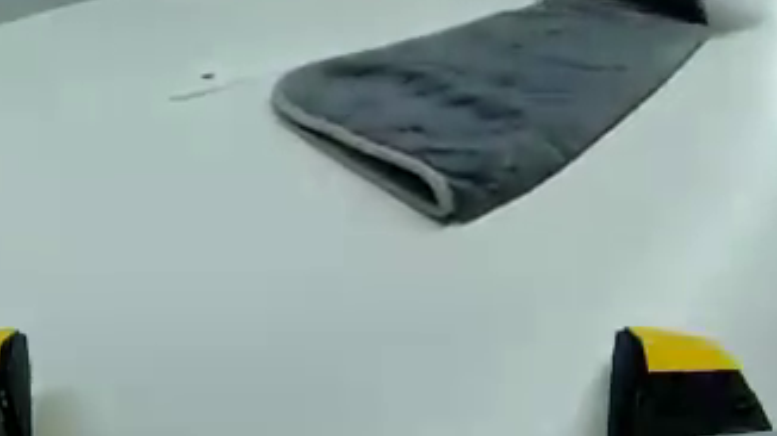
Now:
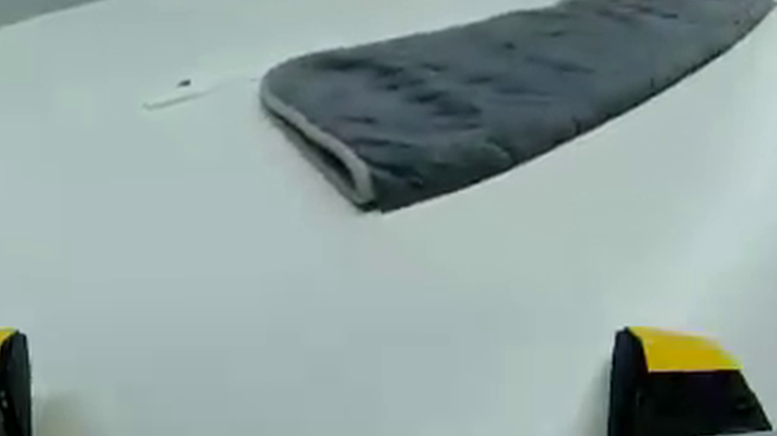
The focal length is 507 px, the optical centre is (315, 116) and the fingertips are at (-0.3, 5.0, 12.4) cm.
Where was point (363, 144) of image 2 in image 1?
[428, 153]
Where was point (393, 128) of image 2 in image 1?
[452, 135]
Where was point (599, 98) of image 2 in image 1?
[624, 95]
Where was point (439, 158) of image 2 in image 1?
[508, 161]
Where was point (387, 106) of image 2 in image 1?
[422, 112]
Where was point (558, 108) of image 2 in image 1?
[583, 105]
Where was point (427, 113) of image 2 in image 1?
[471, 117]
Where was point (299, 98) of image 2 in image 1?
[324, 107]
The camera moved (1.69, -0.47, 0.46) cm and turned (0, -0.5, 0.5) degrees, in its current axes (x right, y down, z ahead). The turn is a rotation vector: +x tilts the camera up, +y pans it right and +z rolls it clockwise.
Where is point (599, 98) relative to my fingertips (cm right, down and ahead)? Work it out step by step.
Same point in image 1: (624, 95)
Lens distortion: too large to triangulate
Depth ≈ 23.1 cm
Right of the camera ≈ 14.6 cm
Down from the camera ≈ -0.9 cm
From the fingertips = (right, down, depth) - fingertips = (14.6, -0.9, 23.1) - (-0.3, 5.0, 12.4) = (14.9, -5.9, 10.7) cm
Between the fingers? no
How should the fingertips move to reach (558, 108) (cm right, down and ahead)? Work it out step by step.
Same point in image 1: (583, 105)
Lens distortion: too large to triangulate
Depth ≈ 22.5 cm
Right of the camera ≈ 11.8 cm
Down from the camera ≈ -0.4 cm
From the fingertips = (right, down, depth) - fingertips = (11.8, -0.4, 22.5) - (-0.3, 5.0, 12.4) = (12.1, -5.4, 10.1) cm
Between the fingers? no
